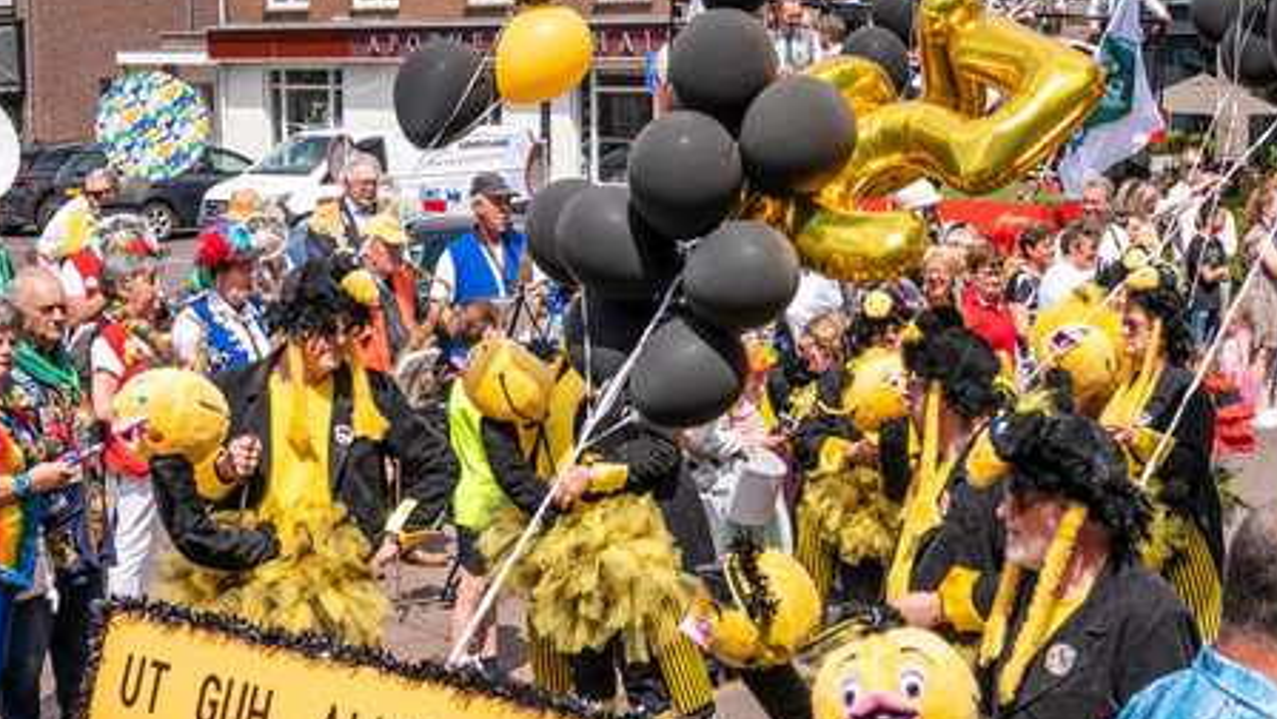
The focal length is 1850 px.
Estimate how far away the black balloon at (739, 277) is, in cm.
451.6
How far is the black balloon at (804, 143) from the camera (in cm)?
454.3
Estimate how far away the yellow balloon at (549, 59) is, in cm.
535.9
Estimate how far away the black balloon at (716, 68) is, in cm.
470.3
